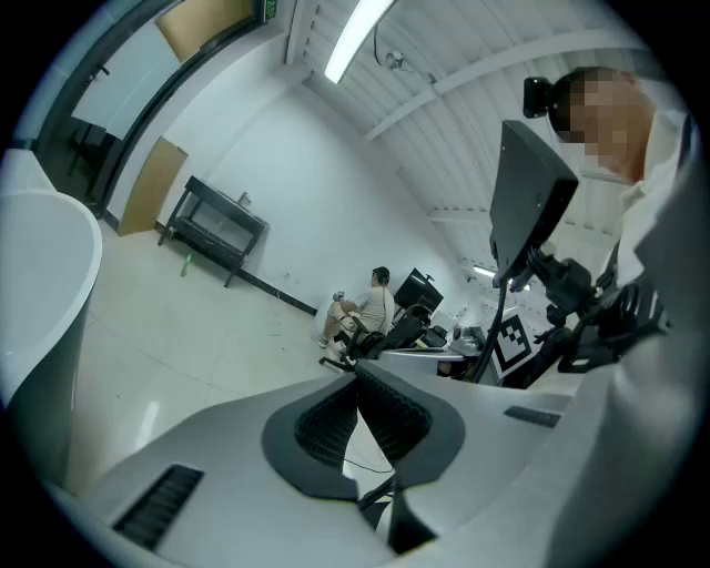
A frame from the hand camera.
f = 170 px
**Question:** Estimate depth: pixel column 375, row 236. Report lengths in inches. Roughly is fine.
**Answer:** 104 in

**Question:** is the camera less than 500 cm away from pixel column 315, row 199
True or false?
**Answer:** true

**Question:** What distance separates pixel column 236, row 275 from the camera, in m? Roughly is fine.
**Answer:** 2.04 m

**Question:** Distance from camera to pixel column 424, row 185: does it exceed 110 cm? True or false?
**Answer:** true

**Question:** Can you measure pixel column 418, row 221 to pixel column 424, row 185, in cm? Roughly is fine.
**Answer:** 64 cm

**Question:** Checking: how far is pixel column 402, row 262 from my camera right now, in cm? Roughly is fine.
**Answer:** 305 cm

